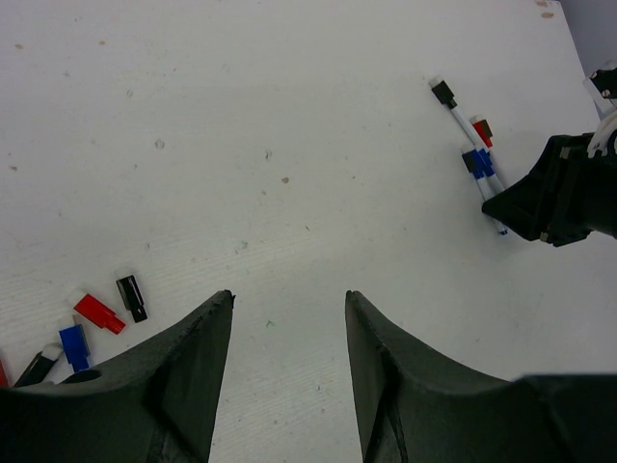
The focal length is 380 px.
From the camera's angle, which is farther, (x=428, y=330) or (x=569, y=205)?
(x=428, y=330)

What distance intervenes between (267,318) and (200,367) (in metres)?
0.212

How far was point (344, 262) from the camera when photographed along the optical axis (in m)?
0.348

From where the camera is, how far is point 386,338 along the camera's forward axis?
0.096m

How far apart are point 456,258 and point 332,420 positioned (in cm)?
20.9

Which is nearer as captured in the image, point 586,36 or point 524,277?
point 524,277

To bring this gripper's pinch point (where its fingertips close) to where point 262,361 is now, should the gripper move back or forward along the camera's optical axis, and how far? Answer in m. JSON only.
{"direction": "forward", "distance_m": 0.154}

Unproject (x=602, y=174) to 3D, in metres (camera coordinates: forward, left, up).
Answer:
(0.306, -0.237, 0.050)

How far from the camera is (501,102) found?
18.90 inches

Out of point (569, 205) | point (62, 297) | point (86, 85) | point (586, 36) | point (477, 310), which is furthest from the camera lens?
point (586, 36)

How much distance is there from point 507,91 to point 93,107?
1.570 ft

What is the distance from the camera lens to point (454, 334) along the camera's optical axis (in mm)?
385

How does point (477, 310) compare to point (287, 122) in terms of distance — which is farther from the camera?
point (477, 310)

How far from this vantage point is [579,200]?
319 millimetres

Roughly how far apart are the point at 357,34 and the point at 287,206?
0.700 ft

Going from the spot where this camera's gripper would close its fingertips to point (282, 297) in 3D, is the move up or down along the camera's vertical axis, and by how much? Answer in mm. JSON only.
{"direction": "down", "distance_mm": 29}

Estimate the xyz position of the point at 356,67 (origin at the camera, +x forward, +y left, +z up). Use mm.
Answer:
(392, -44, 175)

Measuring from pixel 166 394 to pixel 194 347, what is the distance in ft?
0.064

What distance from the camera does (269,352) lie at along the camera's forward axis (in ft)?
1.001

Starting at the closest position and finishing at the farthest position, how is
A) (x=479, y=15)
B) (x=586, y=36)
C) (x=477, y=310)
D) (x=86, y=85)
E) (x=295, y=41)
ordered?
1. (x=86, y=85)
2. (x=295, y=41)
3. (x=477, y=310)
4. (x=479, y=15)
5. (x=586, y=36)

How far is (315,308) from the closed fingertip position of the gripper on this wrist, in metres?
0.185

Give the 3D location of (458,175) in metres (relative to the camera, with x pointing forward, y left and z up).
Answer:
(0.427, -0.164, 0.067)

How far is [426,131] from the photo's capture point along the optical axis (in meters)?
0.417

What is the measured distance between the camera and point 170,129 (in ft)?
0.996

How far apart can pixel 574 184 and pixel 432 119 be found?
165 millimetres

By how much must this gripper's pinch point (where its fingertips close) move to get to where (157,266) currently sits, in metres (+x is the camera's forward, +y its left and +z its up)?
(0.134, 0.110, 0.000)

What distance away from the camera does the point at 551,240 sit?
341 millimetres
